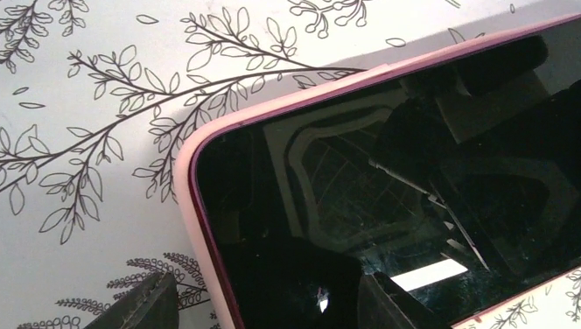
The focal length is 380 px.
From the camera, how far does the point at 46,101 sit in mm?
92

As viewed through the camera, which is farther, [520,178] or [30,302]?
[520,178]

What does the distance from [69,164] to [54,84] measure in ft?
0.070

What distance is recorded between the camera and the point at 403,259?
4.36 inches

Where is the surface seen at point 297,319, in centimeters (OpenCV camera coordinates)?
(0.2, 4.0, 9.9)

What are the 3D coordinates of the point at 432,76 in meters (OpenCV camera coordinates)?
(0.042, -0.026, 0.116)

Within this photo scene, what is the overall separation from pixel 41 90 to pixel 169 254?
0.175 feet

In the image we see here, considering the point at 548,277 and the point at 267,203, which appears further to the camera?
the point at 548,277

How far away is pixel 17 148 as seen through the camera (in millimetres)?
89

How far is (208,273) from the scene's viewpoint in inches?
3.62

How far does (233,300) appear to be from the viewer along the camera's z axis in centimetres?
9.3

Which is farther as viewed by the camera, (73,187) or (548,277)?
(548,277)

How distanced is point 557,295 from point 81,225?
5.96 inches

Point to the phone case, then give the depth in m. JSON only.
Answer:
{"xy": [191, 184], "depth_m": 0.090}

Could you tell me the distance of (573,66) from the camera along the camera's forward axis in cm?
13.6

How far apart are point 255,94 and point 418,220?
59mm

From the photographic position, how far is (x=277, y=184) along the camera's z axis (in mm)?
98

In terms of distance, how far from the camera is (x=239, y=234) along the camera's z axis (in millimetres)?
94
